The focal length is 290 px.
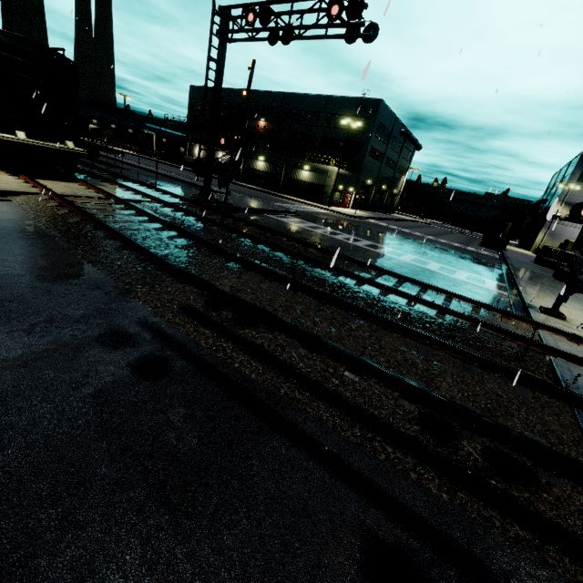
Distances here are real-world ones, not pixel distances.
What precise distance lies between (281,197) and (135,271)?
3397cm

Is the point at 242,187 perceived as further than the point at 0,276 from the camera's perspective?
Yes

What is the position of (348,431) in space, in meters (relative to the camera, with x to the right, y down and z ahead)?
(0.68, 1.68, 3.50)

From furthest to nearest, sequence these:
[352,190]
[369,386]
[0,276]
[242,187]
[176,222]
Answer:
[352,190] → [242,187] → [176,222] → [0,276] → [369,386]

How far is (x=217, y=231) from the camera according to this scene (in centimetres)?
1039

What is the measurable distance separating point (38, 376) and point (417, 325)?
7043 millimetres

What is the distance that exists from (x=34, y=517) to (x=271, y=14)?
16343mm

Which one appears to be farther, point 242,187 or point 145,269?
point 242,187

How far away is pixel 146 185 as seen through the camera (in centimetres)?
1742

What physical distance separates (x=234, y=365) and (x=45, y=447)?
2.16 m

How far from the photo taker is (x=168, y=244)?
858cm

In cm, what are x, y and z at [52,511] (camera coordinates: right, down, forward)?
(-181, 166, 220)

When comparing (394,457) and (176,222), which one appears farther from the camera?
(176,222)

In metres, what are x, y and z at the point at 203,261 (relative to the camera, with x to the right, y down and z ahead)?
(-2.37, -0.80, 7.85)

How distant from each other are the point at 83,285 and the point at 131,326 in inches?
69.0

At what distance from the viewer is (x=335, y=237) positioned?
1761 centimetres

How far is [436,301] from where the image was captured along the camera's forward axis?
29.8 feet

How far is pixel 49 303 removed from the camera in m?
4.68

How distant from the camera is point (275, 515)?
2525mm

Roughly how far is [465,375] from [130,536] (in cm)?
520

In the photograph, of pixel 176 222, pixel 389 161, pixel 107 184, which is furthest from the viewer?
pixel 389 161

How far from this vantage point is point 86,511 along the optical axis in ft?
7.38

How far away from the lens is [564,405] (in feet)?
15.9
